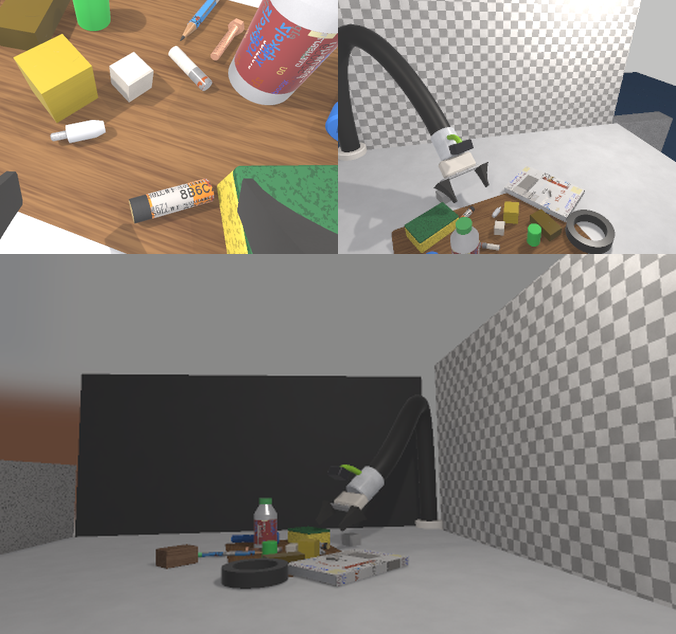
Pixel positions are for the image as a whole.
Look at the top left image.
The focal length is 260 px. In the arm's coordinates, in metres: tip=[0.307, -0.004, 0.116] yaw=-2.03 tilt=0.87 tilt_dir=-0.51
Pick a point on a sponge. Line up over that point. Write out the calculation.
Sponge: at (306, 195)
Where the gripper would land if it went straight down: (129, 212)
Gap right in the picture ~ 0.090 m
Gap up in the picture ~ 0.007 m
Picture right, in the arm's axes = (cos(yaw), sin(yaw)) = (cos(-2.03), sin(-2.03)) = (-0.443, -0.896)
Picture up, in the arm's axes = (-sin(yaw), cos(yaw)) = (0.896, -0.443)
Move = gap right * picture right + gap up * picture up = 0.090 * (-0.443, -0.896) + 0.007 * (0.896, -0.443) = (-0.034, -0.084) m
New position = tip + move = (0.307, -0.004) + (-0.034, -0.084) = (0.273, -0.088) m
Distance to move = sqrt((-0.034)**2 + (-0.084)**2) = 0.091 m
Lined up already (within 0.02 m)? 0.091 >= 0.02, so no
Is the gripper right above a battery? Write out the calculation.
Battery: at (171, 200)
Where the gripper would land if it went straight down: (129, 212)
Gap right in the picture ~ 0.024 m
Gap up in the picture ~ 0.006 m
Picture right, in the arm's axes = (cos(yaw), sin(yaw)) = (cos(-2.03), sin(-2.03)) = (-0.443, -0.896)
Picture up, in the arm's axes = (-sin(yaw), cos(yaw)) = (0.896, -0.443)
Move = gap right * picture right + gap up * picture up = 0.024 * (-0.443, -0.896) + 0.006 * (0.896, -0.443) = (-0.005, -0.024) m
New position = tip + move = (0.307, -0.004) + (-0.005, -0.024) = (0.302, -0.028) m
Distance to move = sqrt((-0.005)**2 + (-0.024)**2) = 0.025 m
Lined up (within 0.02 m)? 0.025 >= 0.02, so no
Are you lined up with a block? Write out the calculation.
Block: at (131, 76)
Where the gripper would land if it went straight down: (129, 212)
Gap right in the picture ~ -0.005 m
Gap up in the picture ~ 0.088 m
Picture right, in the arm's axes = (cos(yaw), sin(yaw)) = (cos(-2.03), sin(-2.03)) = (-0.443, -0.896)
Picture up, in the arm's axes = (-sin(yaw), cos(yaw)) = (0.896, -0.443)
Move = gap right * picture right + gap up * picture up = -0.005 * (-0.443, -0.896) + 0.088 * (0.896, -0.443) = (0.081, -0.035) m
New position = tip + move = (0.307, -0.004) + (0.081, -0.035) = (0.388, -0.039) m
Distance to move = sqrt(0.081**2 + (-0.035)**2) = 0.088 m
Lined up (within 0.02 m)? 0.088 >= 0.02, so no
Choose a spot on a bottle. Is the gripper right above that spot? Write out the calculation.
Bottle: at (290, 44)
Where the gripper would land if it went straight down: (129, 212)
Gap right in the picture ~ 0.088 m
Gap up in the picture ~ 0.089 m
Picture right, in the arm's axes = (cos(yaw), sin(yaw)) = (cos(-2.03), sin(-2.03)) = (-0.443, -0.896)
Picture up, in the arm's axes = (-sin(yaw), cos(yaw)) = (0.896, -0.443)
Move = gap right * picture right + gap up * picture up = 0.088 * (-0.443, -0.896) + 0.089 * (0.896, -0.443) = (0.041, -0.118) m
New position = tip + move = (0.307, -0.004) + (0.041, -0.118) = (0.348, -0.122) m
Distance to move = sqrt(0.041**2 + (-0.118)**2) = 0.125 m
Lined up (within 0.02 m)? 0.125 >= 0.02, so no
